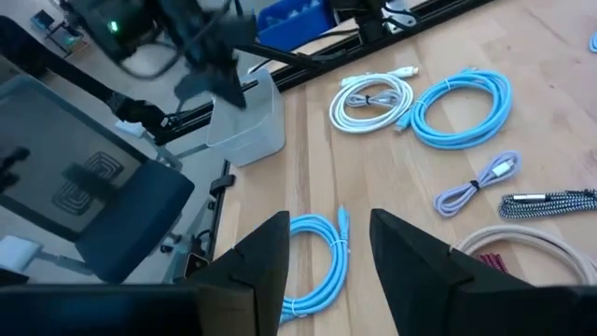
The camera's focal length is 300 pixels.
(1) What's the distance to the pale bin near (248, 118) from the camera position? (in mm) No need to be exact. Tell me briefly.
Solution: Close to 682 millimetres.
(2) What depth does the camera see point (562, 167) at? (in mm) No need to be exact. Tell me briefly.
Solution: About 340 millimetres.
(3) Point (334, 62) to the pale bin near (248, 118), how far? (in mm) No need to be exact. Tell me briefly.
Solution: About 228 millimetres.
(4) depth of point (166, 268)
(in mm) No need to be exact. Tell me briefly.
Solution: Close to 1735 millimetres.
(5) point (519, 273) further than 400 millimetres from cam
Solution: no
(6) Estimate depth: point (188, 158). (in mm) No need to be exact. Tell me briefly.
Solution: Roughly 2461 millimetres.
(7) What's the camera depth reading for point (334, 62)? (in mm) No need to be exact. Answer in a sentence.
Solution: I'd say 665 millimetres.
